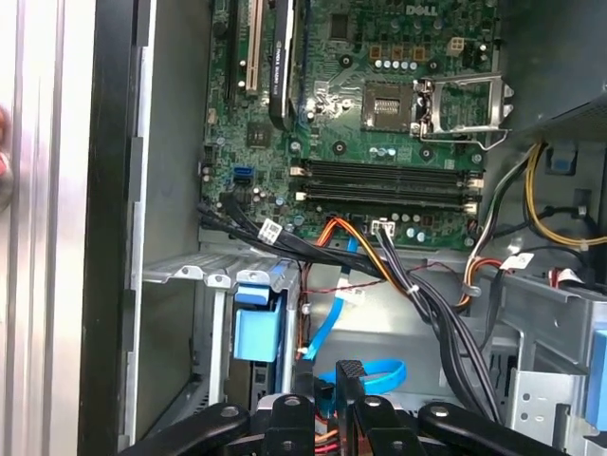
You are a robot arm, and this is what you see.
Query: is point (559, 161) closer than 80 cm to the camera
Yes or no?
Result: yes
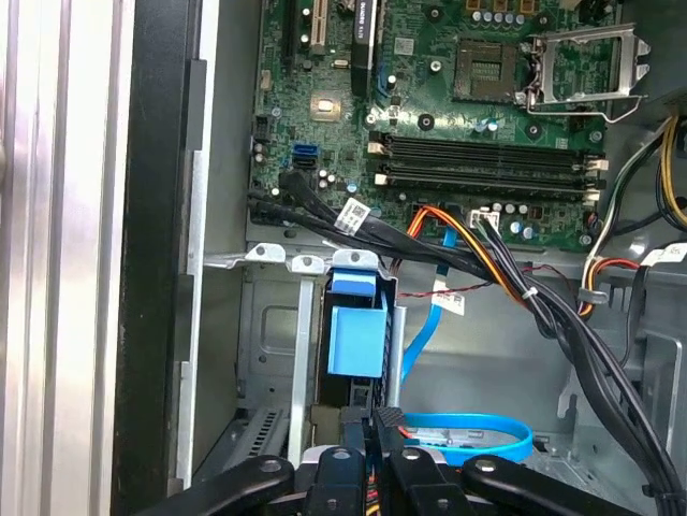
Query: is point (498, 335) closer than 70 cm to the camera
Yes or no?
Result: yes
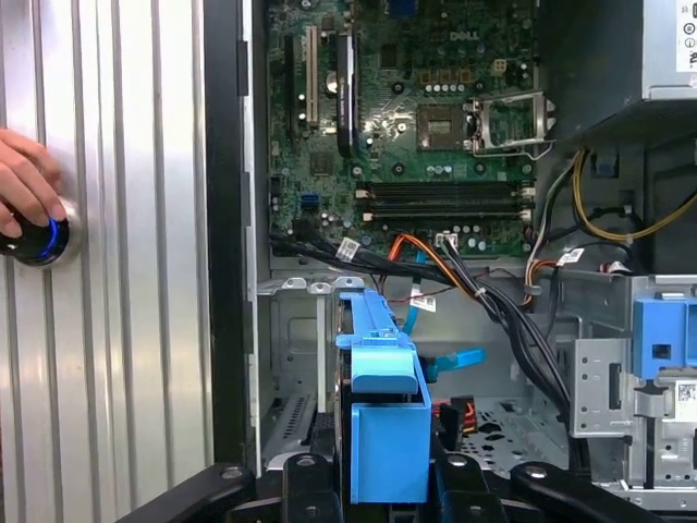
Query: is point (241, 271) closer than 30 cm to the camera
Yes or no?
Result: yes
